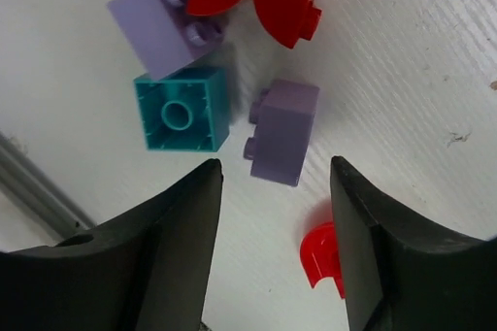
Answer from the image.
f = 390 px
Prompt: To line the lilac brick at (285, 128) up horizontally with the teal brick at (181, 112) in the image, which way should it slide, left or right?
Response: left

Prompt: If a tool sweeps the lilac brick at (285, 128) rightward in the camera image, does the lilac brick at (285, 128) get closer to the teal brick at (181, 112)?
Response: no

